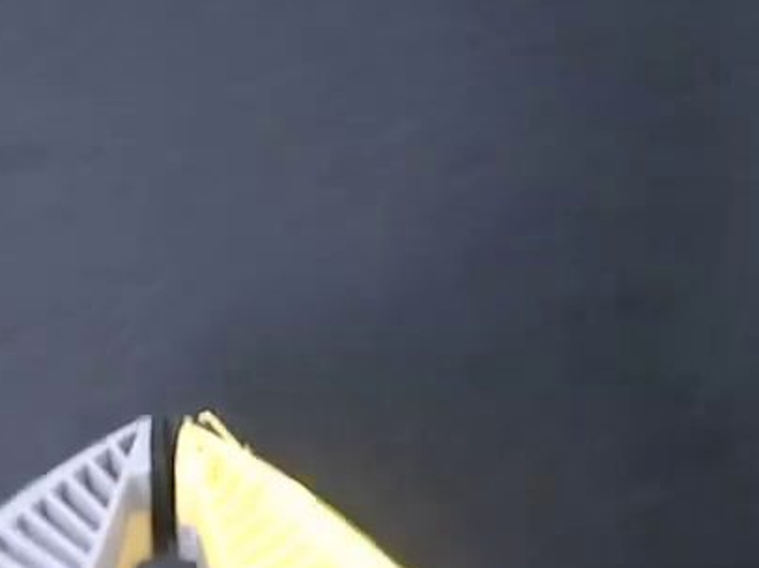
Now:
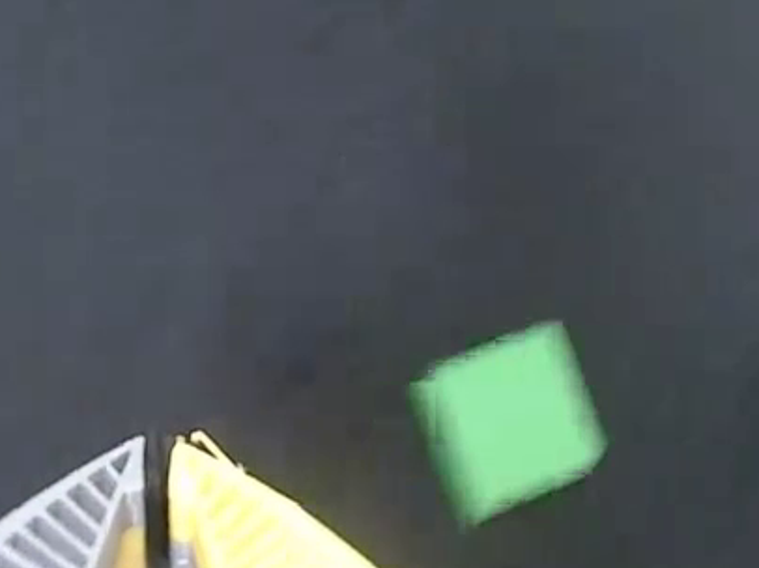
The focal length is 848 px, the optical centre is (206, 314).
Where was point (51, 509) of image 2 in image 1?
on the gripper
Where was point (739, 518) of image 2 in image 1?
out of view
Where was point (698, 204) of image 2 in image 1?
out of view
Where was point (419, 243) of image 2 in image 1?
out of view
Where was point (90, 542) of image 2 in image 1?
on the gripper
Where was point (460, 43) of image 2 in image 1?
out of view
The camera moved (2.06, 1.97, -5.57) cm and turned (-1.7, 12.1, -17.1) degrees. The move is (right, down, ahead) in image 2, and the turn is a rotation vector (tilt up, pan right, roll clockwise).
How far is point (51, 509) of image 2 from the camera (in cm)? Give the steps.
Same point in image 1: it moves with the camera, so can't triangulate
Estimated depth ≈ 10.8 cm
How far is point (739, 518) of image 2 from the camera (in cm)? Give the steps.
Same point in image 1: out of view, so can't triangulate
Estimated depth ≈ 20.6 cm
